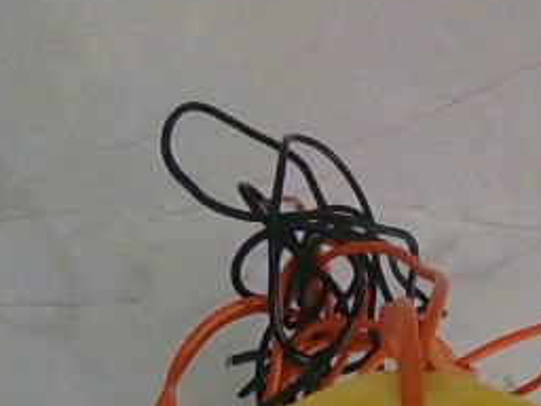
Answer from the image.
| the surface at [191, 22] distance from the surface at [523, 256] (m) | 0.122 |
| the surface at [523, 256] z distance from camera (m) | 0.245 |
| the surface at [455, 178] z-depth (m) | 0.250 |
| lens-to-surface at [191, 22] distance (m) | 0.249 |
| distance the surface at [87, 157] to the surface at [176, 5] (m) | 0.054 |
